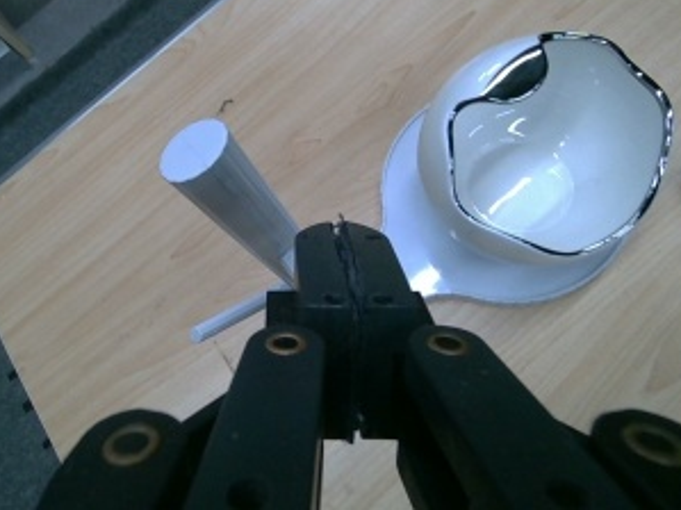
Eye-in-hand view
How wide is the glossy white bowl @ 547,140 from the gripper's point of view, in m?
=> 0.134 meters.
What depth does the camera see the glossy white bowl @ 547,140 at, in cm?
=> 34.0 centimeters.
